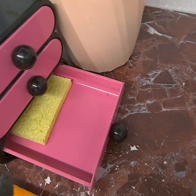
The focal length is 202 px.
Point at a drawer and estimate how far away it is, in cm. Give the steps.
Location: (84, 124)
Edges: (47, 169), (80, 69)
Apparent size = √((80 - 47)² + (169 - 69)²) = 105 px
Actual size ≈ 16.9 cm
Depth = focal length × actual size / apparent size = 202 × 16.9 / 105 = 32.5 cm
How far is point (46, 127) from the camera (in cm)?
33.1
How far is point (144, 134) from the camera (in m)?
0.345
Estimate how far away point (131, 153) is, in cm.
32.7
